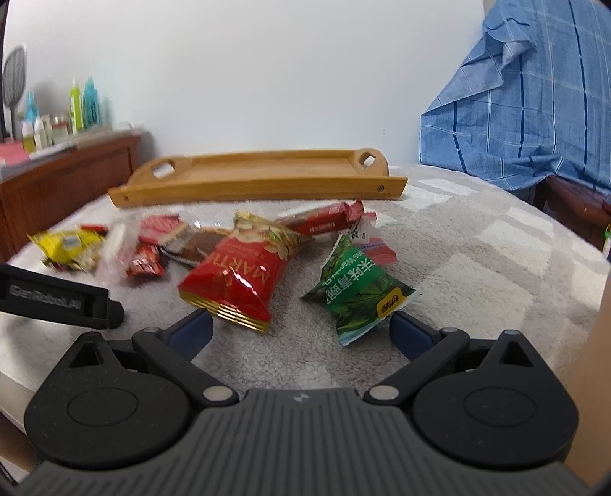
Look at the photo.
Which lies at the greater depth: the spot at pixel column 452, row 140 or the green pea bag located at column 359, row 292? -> the spot at pixel column 452, row 140
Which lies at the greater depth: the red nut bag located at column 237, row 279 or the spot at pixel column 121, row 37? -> the spot at pixel column 121, row 37
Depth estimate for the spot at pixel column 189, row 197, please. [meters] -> 0.321 m
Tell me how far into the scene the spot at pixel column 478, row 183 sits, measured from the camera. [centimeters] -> 47.2 cm
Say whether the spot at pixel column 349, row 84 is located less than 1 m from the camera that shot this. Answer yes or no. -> yes
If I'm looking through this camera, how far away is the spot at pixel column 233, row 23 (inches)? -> 23.5 in
